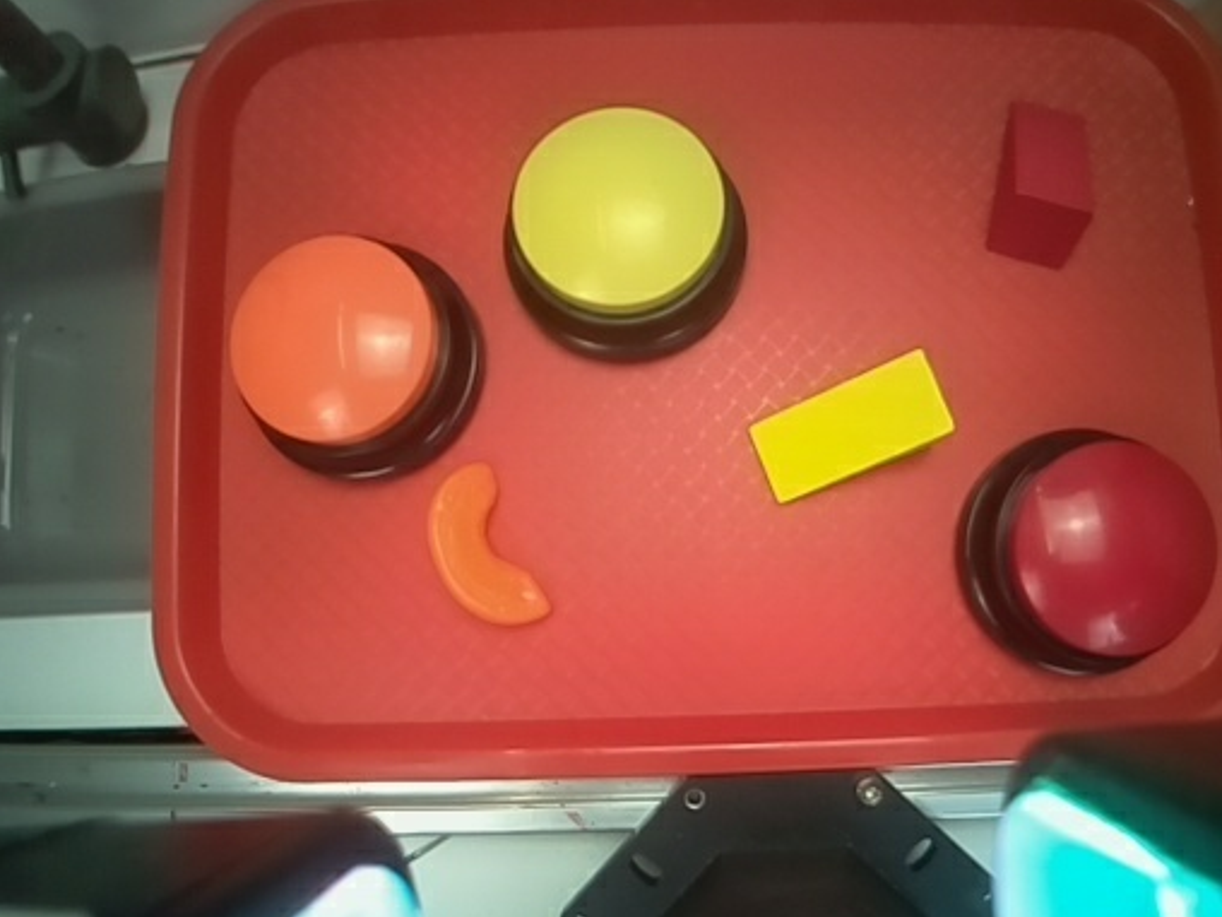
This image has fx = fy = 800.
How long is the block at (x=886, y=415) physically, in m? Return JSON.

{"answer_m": 0.065}

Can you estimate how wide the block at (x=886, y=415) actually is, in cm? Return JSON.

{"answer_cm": 3.0}

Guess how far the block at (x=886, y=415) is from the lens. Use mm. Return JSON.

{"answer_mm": 274}

